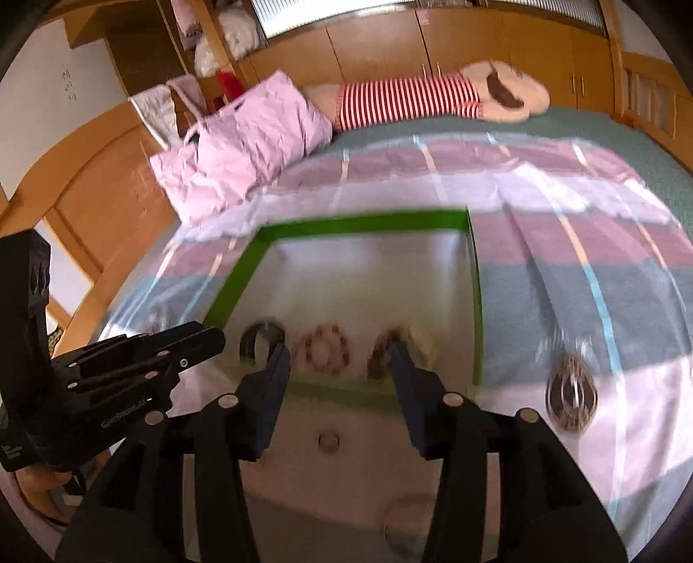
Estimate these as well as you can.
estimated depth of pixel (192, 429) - 0.063 metres
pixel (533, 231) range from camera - 0.302 metres
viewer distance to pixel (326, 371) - 0.263 metres
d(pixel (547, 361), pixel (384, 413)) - 0.165 metres
